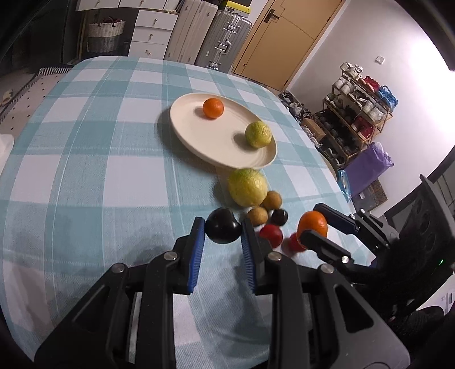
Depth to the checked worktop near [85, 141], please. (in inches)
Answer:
approx. 8.4 in
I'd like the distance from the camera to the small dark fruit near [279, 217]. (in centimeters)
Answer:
approx. 25.5 cm
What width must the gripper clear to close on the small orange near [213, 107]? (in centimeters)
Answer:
approx. 4.7 cm
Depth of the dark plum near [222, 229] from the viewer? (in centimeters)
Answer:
approx. 11.9 cm
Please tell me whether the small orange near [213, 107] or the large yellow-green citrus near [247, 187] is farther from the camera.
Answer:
the small orange
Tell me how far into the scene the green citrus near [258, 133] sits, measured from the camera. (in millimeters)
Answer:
approx. 325 mm
